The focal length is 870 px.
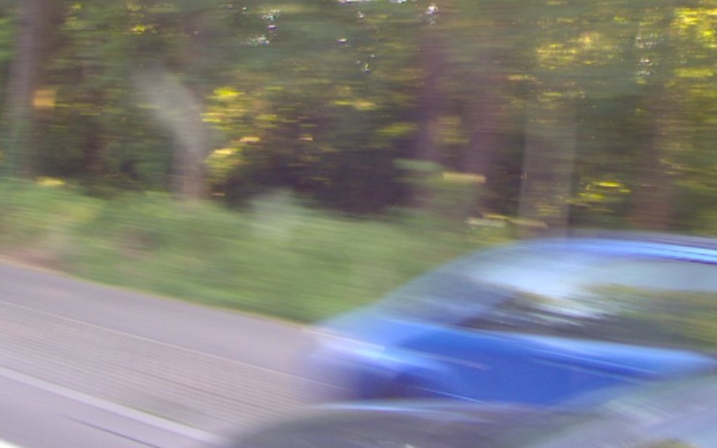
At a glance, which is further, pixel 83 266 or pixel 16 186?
pixel 16 186

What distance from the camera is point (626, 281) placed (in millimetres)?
4784

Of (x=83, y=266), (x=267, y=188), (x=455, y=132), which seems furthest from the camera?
(x=267, y=188)

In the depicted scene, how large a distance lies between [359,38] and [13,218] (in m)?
6.88

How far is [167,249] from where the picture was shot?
578 inches

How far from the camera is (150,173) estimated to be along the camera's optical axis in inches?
1125

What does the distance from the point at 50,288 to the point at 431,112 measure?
8196mm

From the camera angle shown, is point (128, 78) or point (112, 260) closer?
point (112, 260)

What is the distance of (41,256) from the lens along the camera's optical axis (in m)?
13.9

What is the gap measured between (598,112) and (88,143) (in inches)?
518

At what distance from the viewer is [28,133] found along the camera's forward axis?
18471 mm

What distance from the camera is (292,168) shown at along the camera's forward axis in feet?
86.1

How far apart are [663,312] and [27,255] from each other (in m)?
11.9

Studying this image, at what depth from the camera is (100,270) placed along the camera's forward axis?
42.7 ft

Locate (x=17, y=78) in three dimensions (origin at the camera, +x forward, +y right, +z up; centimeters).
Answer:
(1850, -716, 294)

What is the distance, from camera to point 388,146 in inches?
874

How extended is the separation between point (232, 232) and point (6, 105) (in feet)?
32.9

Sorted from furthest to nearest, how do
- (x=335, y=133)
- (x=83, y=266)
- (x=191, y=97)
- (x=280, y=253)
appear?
(x=335, y=133)
(x=191, y=97)
(x=83, y=266)
(x=280, y=253)

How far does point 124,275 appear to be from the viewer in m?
13.0

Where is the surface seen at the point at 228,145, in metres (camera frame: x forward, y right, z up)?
(27.21, -4.03, 2.34)

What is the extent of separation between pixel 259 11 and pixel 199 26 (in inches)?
66.1

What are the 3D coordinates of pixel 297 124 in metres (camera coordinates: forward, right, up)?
(25.20, -1.73, 2.77)

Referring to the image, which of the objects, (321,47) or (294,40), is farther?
(294,40)
